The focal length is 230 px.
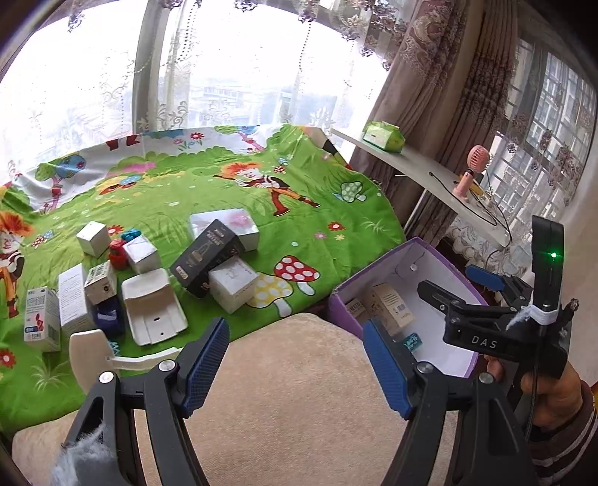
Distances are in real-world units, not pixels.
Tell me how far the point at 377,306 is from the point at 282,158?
1.426 ft

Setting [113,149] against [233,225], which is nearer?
[233,225]

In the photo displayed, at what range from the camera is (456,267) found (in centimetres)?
148.2

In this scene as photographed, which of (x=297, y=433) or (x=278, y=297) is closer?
(x=297, y=433)

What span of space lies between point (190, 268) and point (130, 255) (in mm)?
85

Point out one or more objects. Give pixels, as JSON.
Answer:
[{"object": "purple box", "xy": [374, 273]}]

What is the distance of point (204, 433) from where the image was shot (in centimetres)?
10.6

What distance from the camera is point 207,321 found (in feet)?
0.777

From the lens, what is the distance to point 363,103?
2.719 feet

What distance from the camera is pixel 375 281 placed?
0.460 m

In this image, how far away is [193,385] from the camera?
0.221ft

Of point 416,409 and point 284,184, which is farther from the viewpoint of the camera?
point 284,184

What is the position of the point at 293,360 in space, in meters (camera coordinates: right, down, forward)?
(-0.001, 0.083, 0.174)

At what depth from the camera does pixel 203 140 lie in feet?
1.927

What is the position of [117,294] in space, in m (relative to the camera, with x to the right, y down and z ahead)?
(-0.202, 0.041, 0.204)

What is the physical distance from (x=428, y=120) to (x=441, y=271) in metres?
0.993

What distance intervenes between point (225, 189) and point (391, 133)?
537 mm

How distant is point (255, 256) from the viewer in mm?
326
